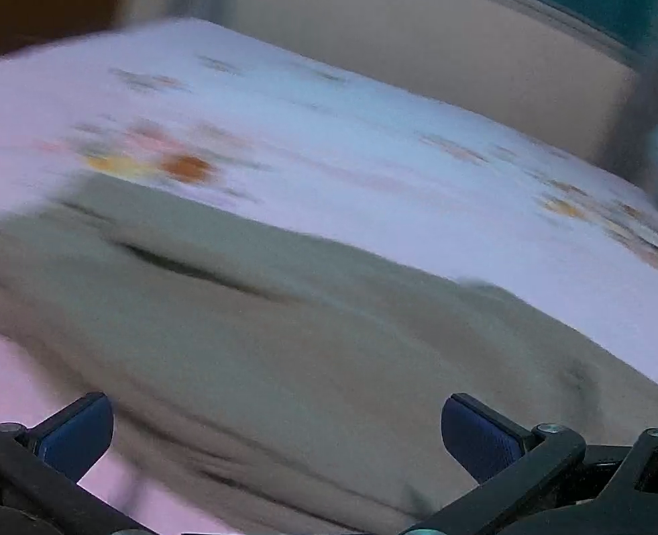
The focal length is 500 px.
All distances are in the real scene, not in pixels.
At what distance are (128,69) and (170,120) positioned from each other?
23.3 centimetres

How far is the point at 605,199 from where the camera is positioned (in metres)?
0.936

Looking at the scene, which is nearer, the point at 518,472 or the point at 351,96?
the point at 518,472

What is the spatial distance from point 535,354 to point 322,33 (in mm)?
1645

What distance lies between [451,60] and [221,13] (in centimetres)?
84.8

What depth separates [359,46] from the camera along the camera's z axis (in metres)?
1.692

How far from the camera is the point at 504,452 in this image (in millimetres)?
103

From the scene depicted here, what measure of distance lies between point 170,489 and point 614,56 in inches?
80.70

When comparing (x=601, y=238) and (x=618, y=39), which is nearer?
(x=601, y=238)

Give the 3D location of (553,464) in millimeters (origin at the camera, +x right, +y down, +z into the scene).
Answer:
(42, 36, 82)

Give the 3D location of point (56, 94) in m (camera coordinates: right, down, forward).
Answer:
(-0.322, -0.211, 0.518)

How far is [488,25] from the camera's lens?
1615 millimetres

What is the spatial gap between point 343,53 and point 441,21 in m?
0.374

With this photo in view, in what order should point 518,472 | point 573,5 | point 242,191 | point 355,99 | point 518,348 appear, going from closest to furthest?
point 518,472, point 518,348, point 242,191, point 355,99, point 573,5

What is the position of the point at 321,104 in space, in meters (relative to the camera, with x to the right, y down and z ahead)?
(-0.009, -0.268, 0.806)

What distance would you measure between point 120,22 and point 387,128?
1474mm

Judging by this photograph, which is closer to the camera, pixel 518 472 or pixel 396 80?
pixel 518 472

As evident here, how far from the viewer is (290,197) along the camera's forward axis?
0.453 m

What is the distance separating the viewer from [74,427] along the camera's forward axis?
0.339ft

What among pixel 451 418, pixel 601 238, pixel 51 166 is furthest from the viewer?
pixel 601 238

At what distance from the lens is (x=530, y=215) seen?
637 millimetres

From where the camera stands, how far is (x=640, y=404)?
309 millimetres

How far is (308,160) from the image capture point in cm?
55.0
